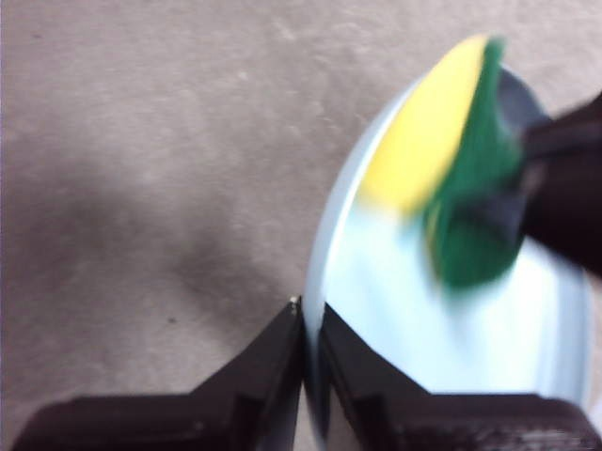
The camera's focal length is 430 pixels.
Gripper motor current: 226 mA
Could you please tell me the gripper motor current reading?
The gripper motor current is 226 mA.
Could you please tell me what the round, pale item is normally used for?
It looks like a plate, which is normally used for serving food.
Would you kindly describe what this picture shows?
A gripper holds the rim of a pale plate, while something dark at the right holds a yellow and green object against it, above a grey-brown surface.
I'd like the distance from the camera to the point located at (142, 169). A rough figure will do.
31 cm
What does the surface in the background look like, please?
Mottled grey-brown, like stone or concrete
